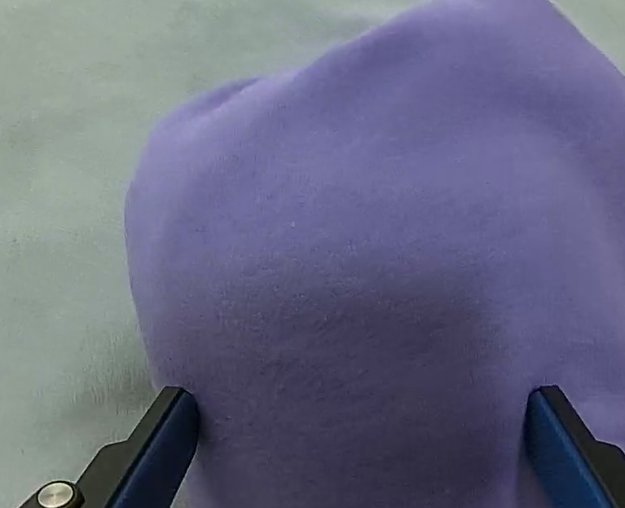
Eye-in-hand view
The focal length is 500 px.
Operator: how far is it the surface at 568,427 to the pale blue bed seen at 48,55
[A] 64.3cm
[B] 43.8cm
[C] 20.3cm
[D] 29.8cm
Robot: [D] 29.8cm
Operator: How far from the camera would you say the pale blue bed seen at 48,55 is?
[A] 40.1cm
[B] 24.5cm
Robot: [B] 24.5cm
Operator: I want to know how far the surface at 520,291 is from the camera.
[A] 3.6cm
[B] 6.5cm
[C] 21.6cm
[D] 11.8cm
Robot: [D] 11.8cm
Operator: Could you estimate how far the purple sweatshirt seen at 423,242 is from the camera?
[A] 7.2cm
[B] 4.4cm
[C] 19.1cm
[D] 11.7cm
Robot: [D] 11.7cm
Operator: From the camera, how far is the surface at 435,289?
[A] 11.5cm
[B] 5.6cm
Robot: [A] 11.5cm
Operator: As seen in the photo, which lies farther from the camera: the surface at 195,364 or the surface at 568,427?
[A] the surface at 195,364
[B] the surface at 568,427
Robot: [A] the surface at 195,364
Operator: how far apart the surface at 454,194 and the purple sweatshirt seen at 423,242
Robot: 1.7cm
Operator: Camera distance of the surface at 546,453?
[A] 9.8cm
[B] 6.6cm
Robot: [A] 9.8cm
